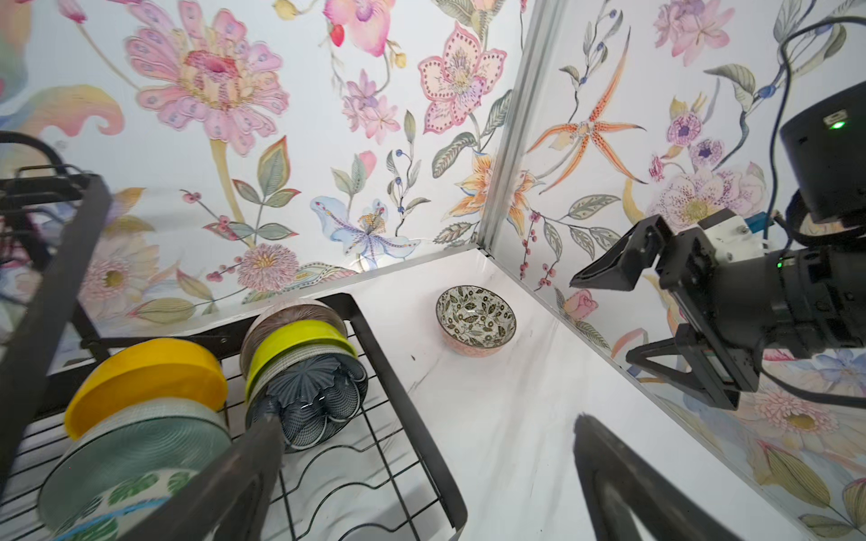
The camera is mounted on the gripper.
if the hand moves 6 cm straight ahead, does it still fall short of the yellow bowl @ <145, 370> Yes
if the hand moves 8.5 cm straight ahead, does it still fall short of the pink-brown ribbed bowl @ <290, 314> Yes
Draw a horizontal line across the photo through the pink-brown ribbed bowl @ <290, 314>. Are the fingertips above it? No
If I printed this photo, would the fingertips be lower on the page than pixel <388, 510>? No
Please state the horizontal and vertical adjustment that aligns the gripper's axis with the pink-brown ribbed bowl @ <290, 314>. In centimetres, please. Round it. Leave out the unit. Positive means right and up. [-14, -10]
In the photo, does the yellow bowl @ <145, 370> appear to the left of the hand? Yes
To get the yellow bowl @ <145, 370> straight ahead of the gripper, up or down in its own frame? down
